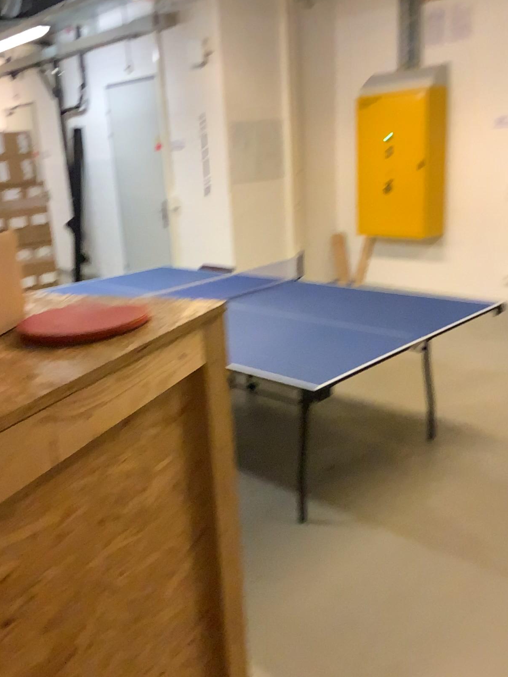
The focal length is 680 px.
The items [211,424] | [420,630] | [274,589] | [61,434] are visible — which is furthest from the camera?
[274,589]

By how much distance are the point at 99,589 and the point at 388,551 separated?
2161 mm

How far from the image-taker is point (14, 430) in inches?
23.4

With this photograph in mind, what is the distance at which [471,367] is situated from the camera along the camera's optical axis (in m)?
4.59

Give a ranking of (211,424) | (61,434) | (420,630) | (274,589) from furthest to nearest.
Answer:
(274,589) > (420,630) > (211,424) > (61,434)

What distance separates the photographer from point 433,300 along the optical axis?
353cm

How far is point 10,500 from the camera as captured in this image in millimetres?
603

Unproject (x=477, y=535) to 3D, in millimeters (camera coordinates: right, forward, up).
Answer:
(909, 2757, -801)

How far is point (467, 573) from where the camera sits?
253 cm

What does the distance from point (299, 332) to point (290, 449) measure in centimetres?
86

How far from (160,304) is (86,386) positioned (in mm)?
205

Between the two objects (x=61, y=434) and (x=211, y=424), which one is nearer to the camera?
(x=61, y=434)

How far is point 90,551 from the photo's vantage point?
717 mm

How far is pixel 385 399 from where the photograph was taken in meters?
4.20

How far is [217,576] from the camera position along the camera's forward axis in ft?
3.27

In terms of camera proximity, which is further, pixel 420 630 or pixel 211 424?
pixel 420 630

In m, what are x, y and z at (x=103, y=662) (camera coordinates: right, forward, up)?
(-0.17, 0.76, -0.37)

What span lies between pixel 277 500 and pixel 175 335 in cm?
244

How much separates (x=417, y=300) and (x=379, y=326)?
530mm

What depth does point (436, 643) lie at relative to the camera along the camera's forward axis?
7.21ft

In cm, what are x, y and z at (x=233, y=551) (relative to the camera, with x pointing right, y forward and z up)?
(-3, 103, -32)

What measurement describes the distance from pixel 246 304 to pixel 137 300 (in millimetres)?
2614
